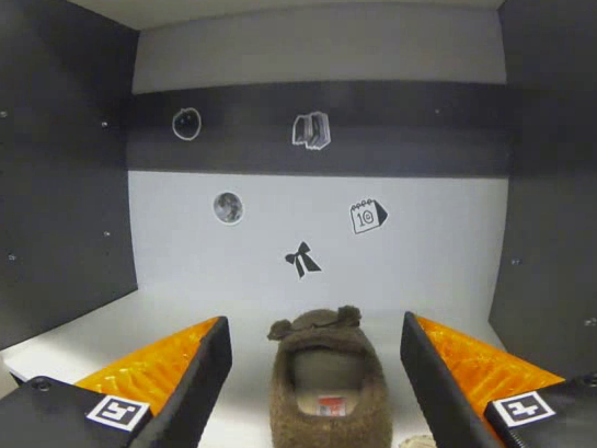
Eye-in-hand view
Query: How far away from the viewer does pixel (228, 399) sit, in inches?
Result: around 11.0in
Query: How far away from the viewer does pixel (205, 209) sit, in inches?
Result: around 17.4in
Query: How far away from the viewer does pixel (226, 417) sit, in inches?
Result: around 9.9in
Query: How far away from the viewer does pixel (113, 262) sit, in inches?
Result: around 17.4in
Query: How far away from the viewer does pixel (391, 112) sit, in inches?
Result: around 14.3in
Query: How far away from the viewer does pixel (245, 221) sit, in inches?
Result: around 17.0in
